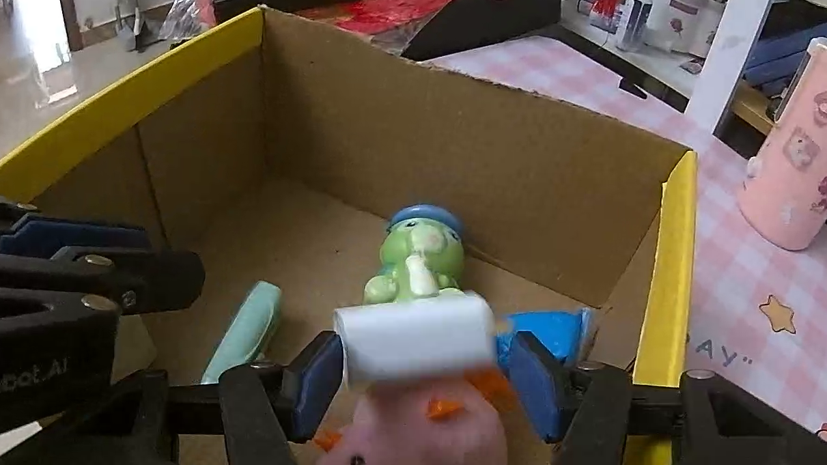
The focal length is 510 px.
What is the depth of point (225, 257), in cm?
27.8
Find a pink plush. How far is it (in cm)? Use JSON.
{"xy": [425, 431], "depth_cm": 16.4}
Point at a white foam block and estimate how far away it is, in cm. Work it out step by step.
Position in the image: (428, 336)
Opposite edges: (411, 301), (421, 378)
Size in pixels = √((421 - 411)² + (378 - 301)²) = 78 px
True size ≈ 2.2 cm
Depth = focal length × true size / size in pixels = 510 × 2.2 / 78 = 14.4 cm
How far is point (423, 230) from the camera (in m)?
0.254
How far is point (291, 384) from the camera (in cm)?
9.9
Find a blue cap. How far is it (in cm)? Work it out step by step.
Position in the image: (432, 213)
Opposite edges: (394, 215), (461, 223)
Size in pixels = √((461 - 394)² + (223 - 215)²) = 67 px
True size ≈ 3.6 cm
Depth = focal length × true size / size in pixels = 510 × 3.6 / 67 = 27.4 cm
